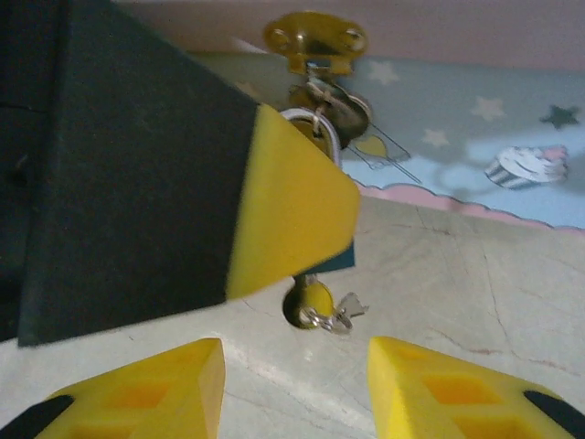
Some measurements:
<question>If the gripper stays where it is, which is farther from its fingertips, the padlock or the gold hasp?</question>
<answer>the gold hasp</answer>
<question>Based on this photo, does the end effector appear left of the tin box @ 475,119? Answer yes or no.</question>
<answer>yes</answer>
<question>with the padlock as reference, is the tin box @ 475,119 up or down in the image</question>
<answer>up</answer>
